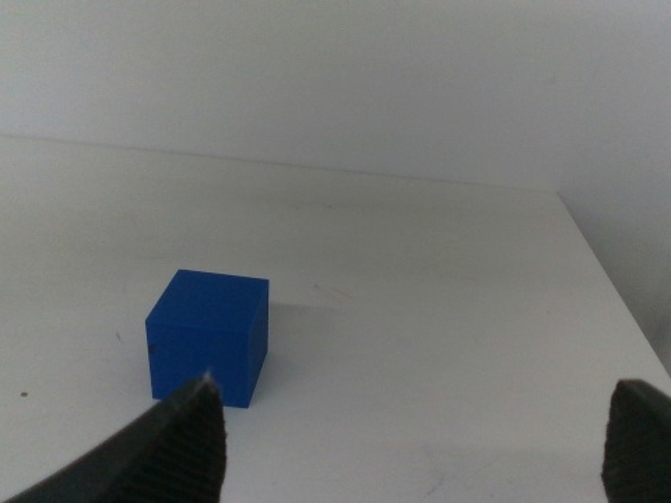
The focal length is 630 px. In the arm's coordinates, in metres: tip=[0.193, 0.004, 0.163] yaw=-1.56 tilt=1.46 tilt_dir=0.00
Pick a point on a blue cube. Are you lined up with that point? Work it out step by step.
Blue cube: pixel (207, 320)
Spot straight below the gripper: below the image
Gap right in the image ≈ -0.086 m
Gap up in the image ≈ 0.176 m
Image right, in the arm's axes = (cos(yaw), sin(yaw)) = (cos(-1.56), sin(-1.56)) = (0.011, -1.000)
Image up, in the arm's axes = (-sin(yaw), cos(yaw)) = (1.000, 0.011)
Move = gap right × image right + gap up × image up = -0.086 × (0.011, -1.000) + 0.176 × (1.000, 0.011) = (0.175, 0.088) m
Target = tip + move = (0.193, 0.004) + (0.175, 0.088) = (0.368, 0.092) m
Length of the move = √(0.175² + 0.088²) = 0.196 m
Lined up (within 0.02 m)? 0.196 ≥ 0.02, so no
